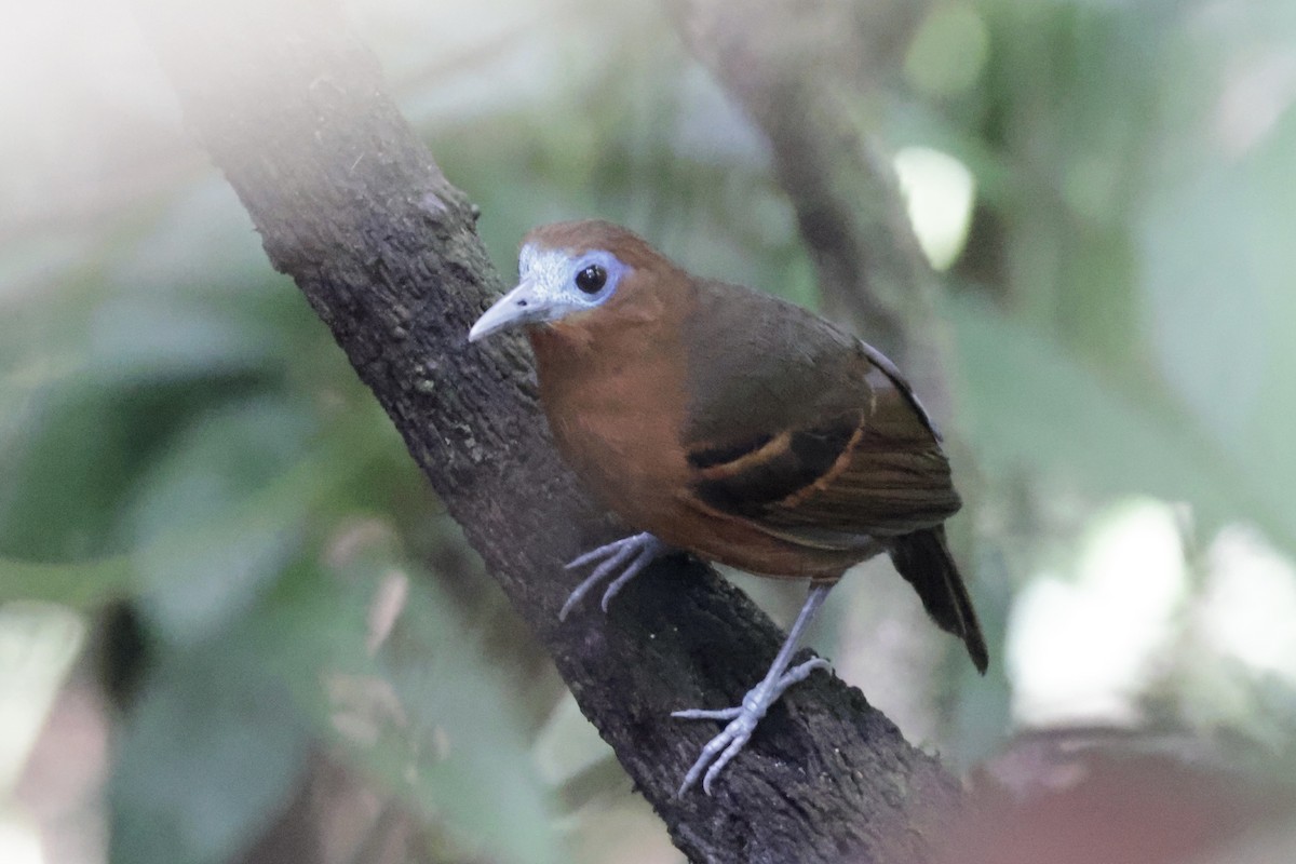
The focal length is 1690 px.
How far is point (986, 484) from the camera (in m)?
0.542
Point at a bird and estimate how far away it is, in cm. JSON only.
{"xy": [728, 437], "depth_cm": 39.3}
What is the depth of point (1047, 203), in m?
0.549
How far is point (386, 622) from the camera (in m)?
0.472
